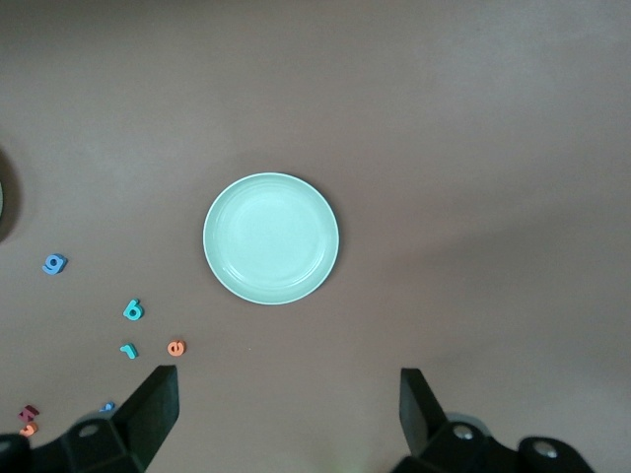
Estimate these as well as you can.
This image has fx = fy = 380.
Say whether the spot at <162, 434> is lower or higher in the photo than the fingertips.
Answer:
Lower
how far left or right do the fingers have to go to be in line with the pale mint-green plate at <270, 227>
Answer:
2.2 in to the left
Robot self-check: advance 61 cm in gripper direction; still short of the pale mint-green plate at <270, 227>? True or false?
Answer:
False
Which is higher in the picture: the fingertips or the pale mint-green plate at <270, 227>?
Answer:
The pale mint-green plate at <270, 227>
